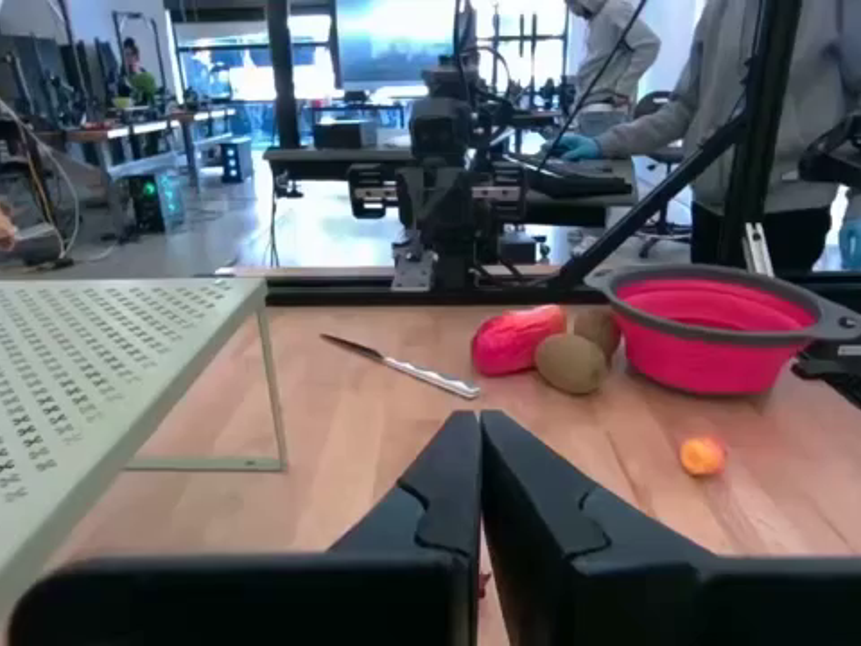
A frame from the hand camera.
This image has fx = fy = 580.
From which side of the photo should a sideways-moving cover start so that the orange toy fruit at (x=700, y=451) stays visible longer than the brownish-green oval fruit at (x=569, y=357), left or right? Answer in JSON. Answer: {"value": "left"}
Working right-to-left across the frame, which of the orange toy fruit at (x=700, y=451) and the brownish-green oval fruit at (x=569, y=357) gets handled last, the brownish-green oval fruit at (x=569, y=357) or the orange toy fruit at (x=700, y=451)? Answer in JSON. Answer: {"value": "the brownish-green oval fruit"}
